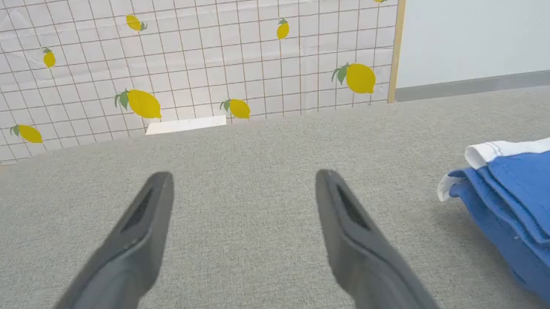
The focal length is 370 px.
the surface at x=130, y=158 camera depth (cm): 42
more remote of the surface at x=120, y=283 and the surface at x=516, y=14: surface at x=516, y=14
the surface at x=199, y=268 ↔ the surface at x=216, y=225 distance (cm): 5
the surface at x=77, y=36 camera range (cm): 84
nearer to lens (the surface at x=216, y=225 / the surface at x=260, y=12): surface at x=216, y=225
